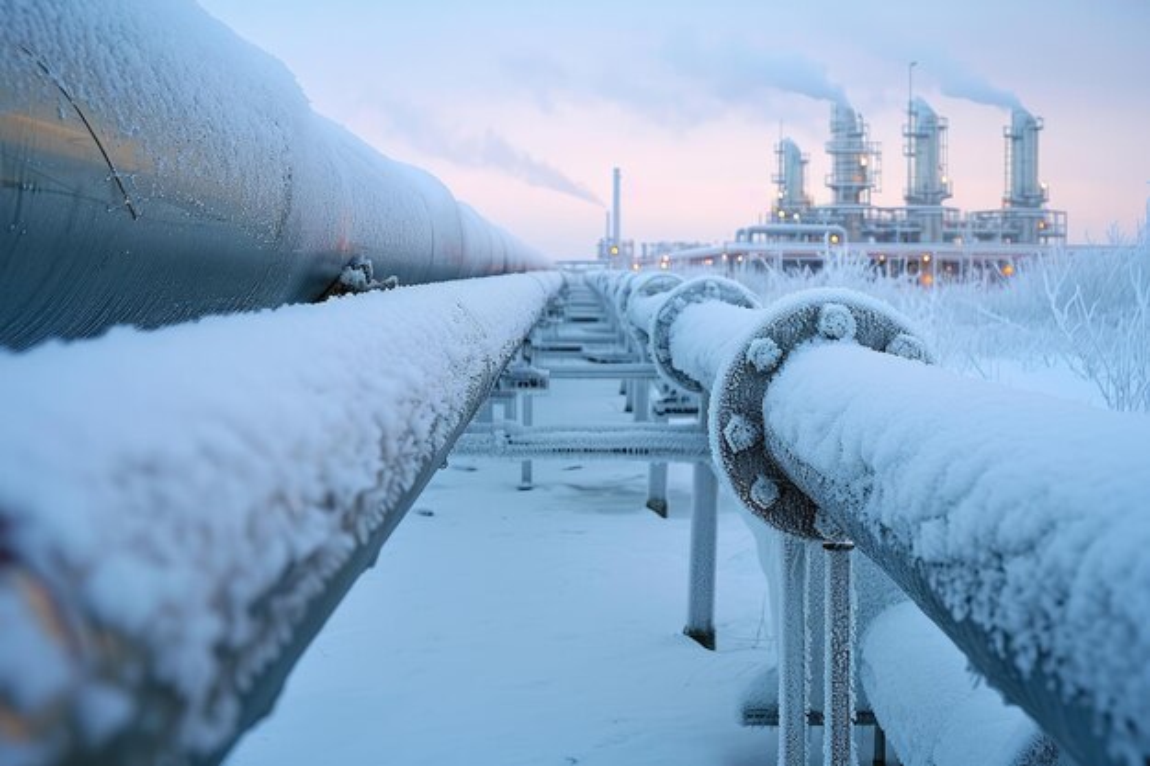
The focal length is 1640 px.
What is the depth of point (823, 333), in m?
3.521
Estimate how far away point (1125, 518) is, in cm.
293.0
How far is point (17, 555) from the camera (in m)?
2.799
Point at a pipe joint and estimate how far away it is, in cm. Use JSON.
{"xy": [763, 368], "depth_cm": 352.6}
